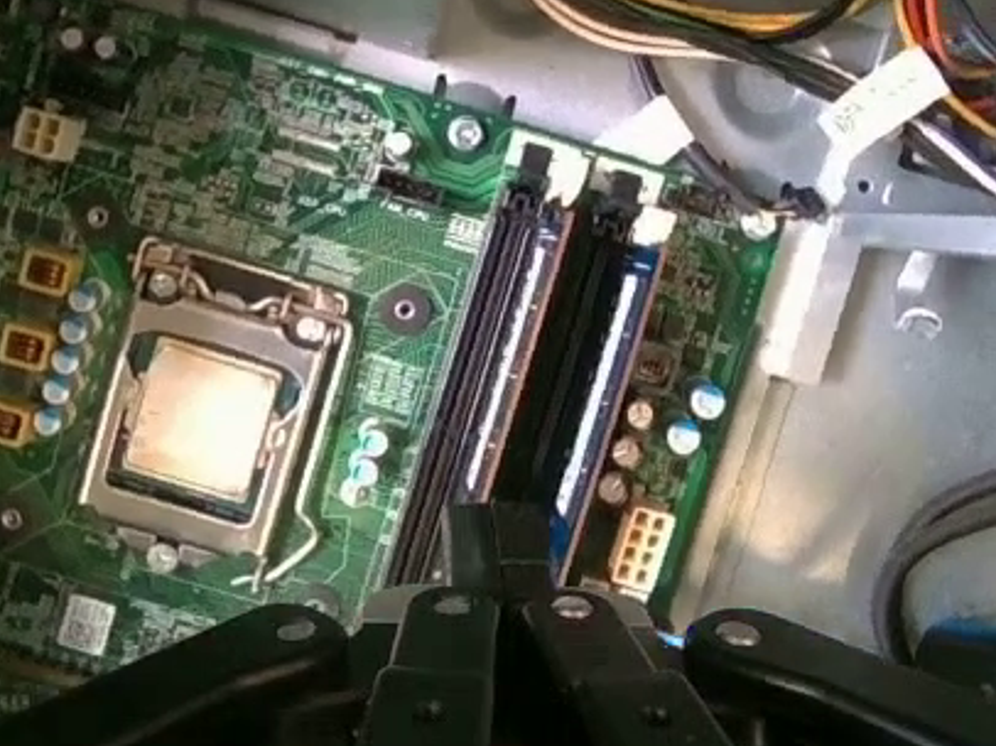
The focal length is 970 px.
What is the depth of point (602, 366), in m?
0.21
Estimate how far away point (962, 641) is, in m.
0.24
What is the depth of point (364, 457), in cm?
22.6
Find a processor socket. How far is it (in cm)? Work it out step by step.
Position in the image: (234, 344)
Opposite edges: (185, 542), (252, 266)
Size in the image = √((252 − 185)² + (542 − 266)²) = 284 px
Real size ≈ 6.6 cm
Depth = focal length × real size / size in the image = 970 × 6.6 / 284 = 22.5 cm
